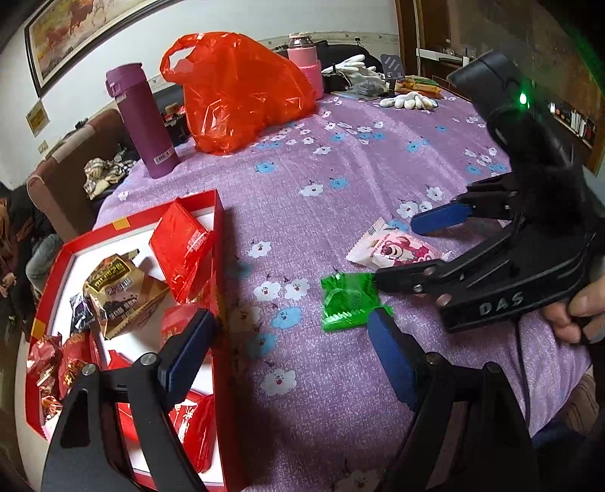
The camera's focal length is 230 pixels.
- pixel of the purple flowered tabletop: <340, 159>
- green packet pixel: <347, 302>
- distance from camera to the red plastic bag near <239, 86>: 30.4 cm
